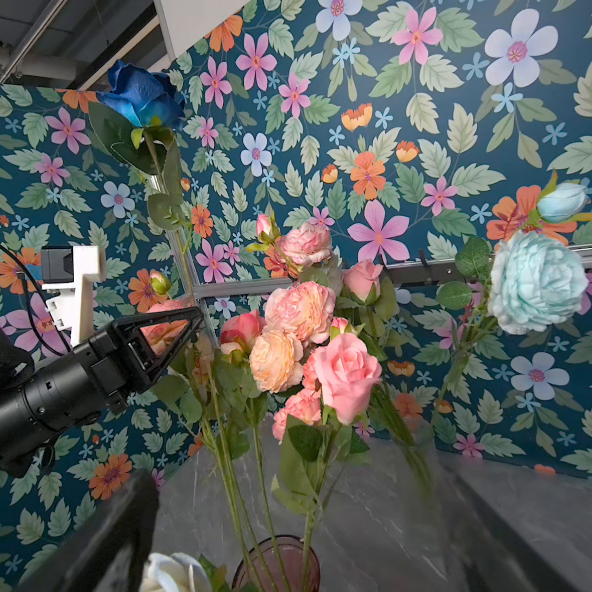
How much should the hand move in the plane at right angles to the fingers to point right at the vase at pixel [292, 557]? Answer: Right by 0.009 m and down by 0.346 m.
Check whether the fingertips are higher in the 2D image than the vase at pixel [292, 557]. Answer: Yes.
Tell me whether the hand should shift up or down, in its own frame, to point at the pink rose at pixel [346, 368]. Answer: Down.
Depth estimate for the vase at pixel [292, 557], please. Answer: 0.394 m.
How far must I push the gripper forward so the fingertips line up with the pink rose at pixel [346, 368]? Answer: 0.152 m.
